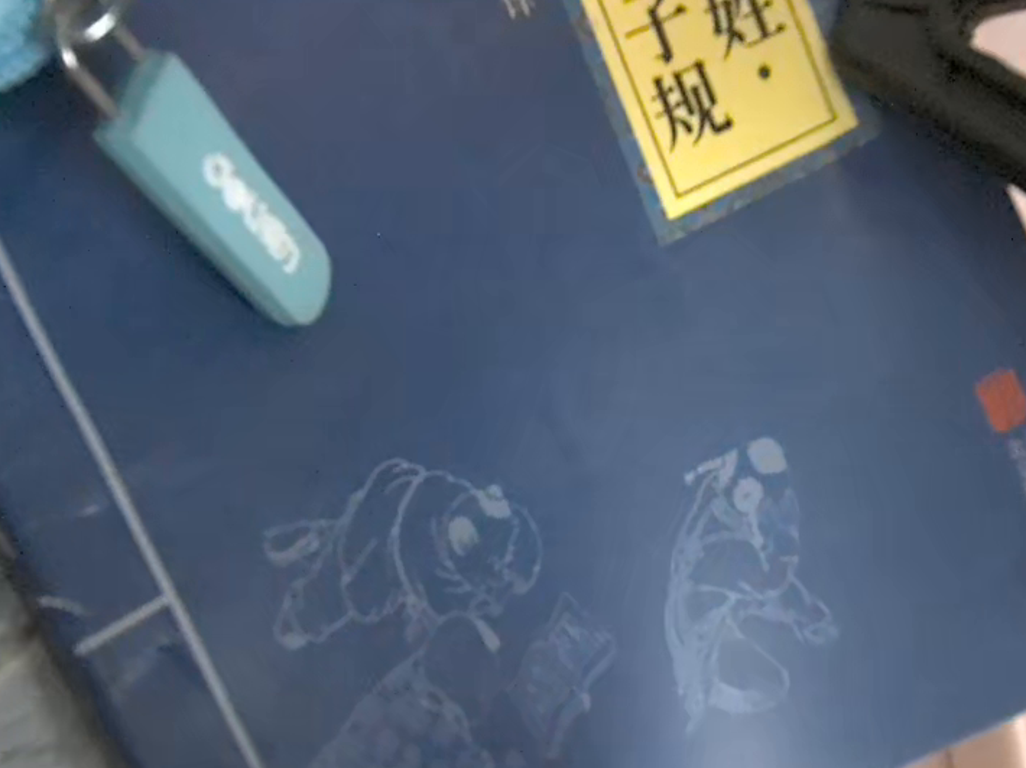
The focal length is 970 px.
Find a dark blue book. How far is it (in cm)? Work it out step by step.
Location: (480, 441)
Endpoints: (3, 541), (858, 93)
Size in the image = sqrt((858 - 3)^2 + (541 - 93)^2) = 965 px
True size ≈ 11.9 cm
Depth = focal length * true size / size in the image = 970 * 11.9 / 965 = 12.0 cm
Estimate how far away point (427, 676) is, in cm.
10.8
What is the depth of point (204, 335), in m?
0.10
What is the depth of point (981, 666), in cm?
13.9
